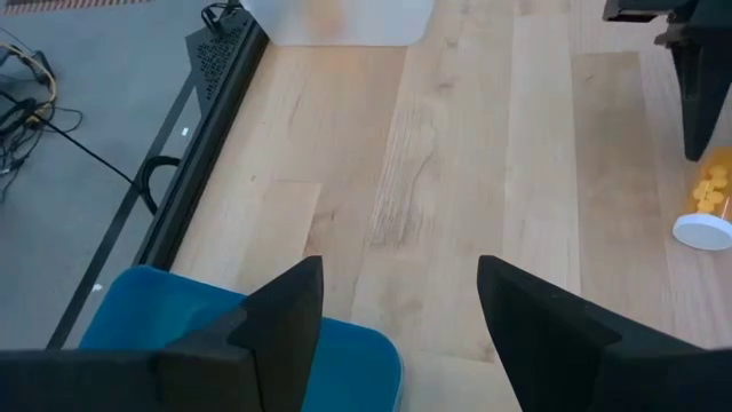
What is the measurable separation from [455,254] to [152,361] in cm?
22.9

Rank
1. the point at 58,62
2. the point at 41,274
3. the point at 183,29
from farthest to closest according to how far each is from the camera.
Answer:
the point at 58,62 → the point at 183,29 → the point at 41,274

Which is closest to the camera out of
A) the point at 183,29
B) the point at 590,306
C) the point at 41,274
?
the point at 590,306

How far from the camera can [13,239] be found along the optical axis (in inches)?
60.93

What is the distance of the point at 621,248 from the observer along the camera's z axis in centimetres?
22.8

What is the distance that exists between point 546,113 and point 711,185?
4.37 inches

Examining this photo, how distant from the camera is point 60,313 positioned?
1.321 m

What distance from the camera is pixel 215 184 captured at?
32.7cm

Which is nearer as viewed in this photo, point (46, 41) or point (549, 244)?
point (549, 244)

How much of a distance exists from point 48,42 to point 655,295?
10.405 feet

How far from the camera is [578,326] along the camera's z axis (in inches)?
2.54

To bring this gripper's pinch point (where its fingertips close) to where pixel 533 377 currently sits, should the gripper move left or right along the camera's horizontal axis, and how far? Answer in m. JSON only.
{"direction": "right", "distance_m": 0.025}

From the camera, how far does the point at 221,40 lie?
34.60 inches

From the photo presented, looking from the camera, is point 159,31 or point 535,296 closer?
point 535,296

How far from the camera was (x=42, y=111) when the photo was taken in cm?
194.7

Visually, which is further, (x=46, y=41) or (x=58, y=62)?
(x=46, y=41)

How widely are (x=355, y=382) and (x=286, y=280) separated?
0.548 feet

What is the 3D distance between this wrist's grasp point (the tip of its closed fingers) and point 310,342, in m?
0.034

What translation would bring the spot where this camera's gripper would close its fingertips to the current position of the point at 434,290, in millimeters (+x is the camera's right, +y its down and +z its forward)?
(33, 34, 134)

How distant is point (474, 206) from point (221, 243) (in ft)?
0.653

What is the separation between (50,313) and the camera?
133.1 centimetres

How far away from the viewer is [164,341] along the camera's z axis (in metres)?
0.261

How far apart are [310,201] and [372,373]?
13.6cm

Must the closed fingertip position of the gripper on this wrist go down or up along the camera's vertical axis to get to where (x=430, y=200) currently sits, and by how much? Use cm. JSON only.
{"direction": "up", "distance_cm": 2.5}

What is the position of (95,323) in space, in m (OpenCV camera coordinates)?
(-0.160, 0.066, 0.214)

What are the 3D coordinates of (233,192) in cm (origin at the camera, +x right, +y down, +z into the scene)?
(-11.6, -1.4, 31.8)

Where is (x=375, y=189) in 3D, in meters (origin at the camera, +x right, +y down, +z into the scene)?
(0.005, -0.016, 0.288)
